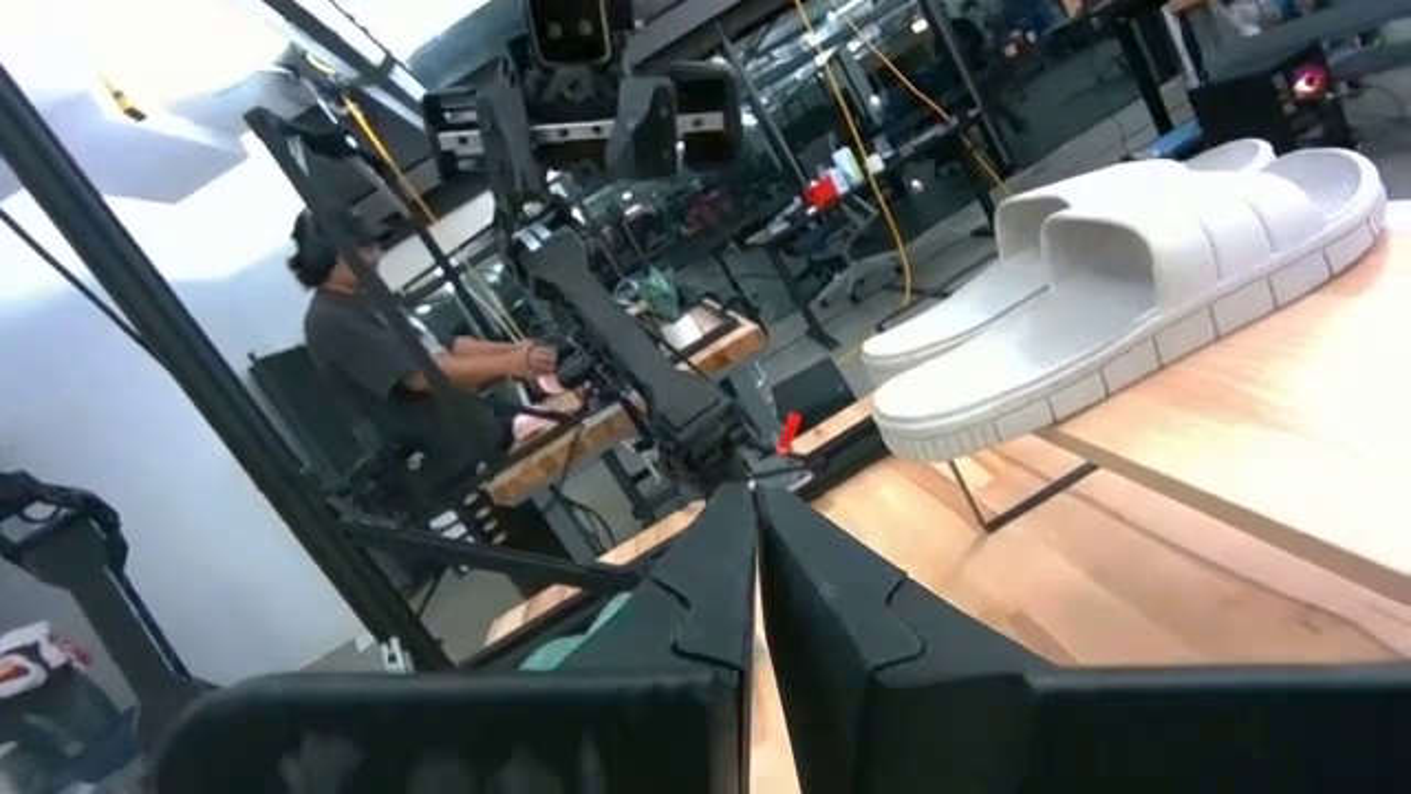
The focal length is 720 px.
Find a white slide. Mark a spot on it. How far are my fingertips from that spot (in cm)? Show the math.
Where the fingertips would meet: pixel (771, 512), depth ≈ 10.9 cm
White slide: pixel (1182, 263), depth ≈ 30.0 cm
Ahead = object depth - fingertip depth = 30.0 - 10.9 = 19.1 cm
Right of the fingertips ≈ 19.2 cm
Down from the fingertips ≈ -7.2 cm
Total distance = √(ahead² + right² + down²) = √(19.1² + 19.2² + (-7.2)²) = 28.0 cm
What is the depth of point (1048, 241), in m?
0.389
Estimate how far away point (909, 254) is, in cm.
462.8
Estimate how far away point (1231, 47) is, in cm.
307.8
